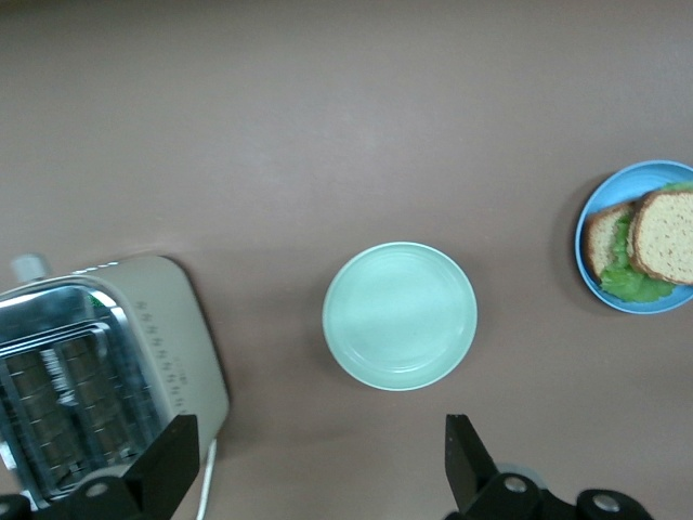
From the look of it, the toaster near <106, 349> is 37.9 cm from the camera.
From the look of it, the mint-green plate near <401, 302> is 55.7 cm from the camera.
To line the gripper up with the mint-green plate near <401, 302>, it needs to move 7.7 cm right.
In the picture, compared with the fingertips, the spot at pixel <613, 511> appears lower.
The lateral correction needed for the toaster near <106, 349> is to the left.
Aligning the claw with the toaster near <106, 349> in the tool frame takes 21.1 cm left and 3.3 cm down.
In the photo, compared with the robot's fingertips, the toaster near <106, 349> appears higher.
